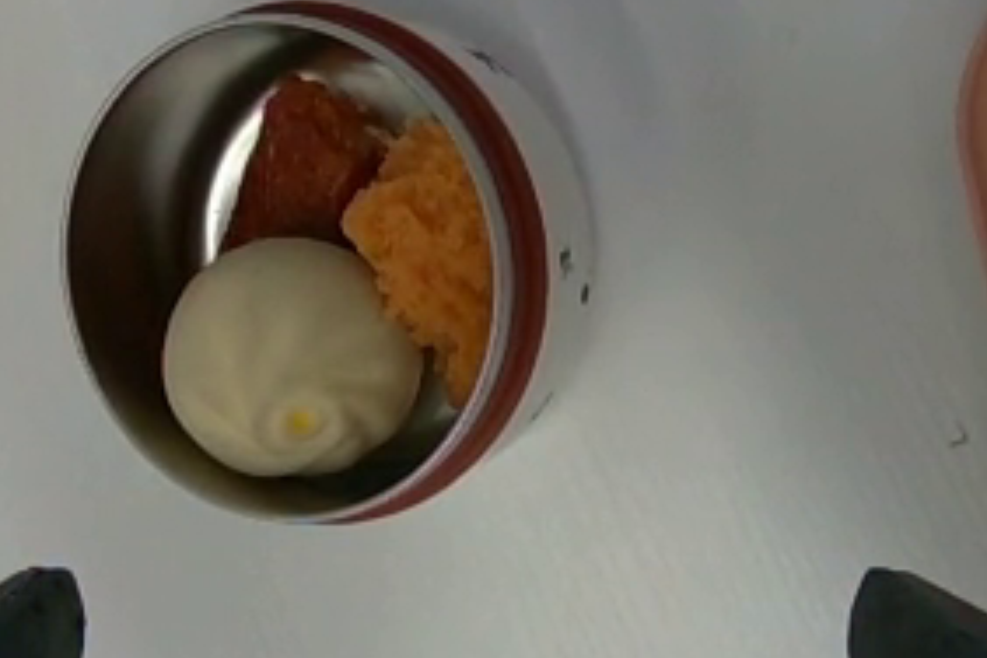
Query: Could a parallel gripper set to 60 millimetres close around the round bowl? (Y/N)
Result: N.
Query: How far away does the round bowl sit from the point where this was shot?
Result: 317 millimetres.
